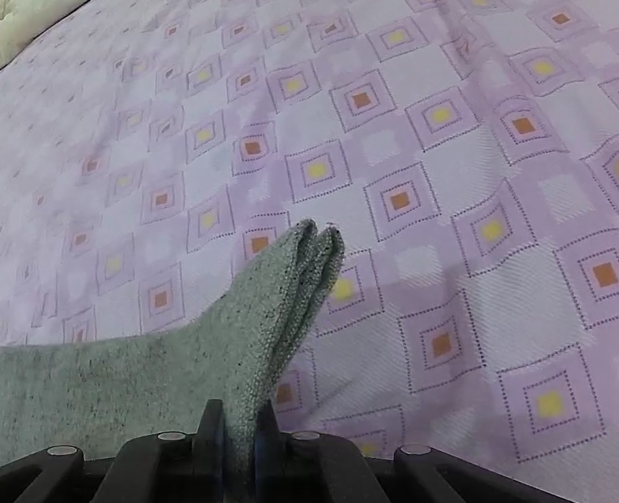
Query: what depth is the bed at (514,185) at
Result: about 24.3cm
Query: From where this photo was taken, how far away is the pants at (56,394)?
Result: about 31.3cm
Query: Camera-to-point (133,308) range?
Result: about 32.4cm
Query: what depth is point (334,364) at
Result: about 23.5cm
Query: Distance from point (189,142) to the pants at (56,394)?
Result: about 21.9cm
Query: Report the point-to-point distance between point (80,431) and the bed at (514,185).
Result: about 29.2cm
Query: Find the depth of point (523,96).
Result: about 26.8cm
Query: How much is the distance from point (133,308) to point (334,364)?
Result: about 15.8cm
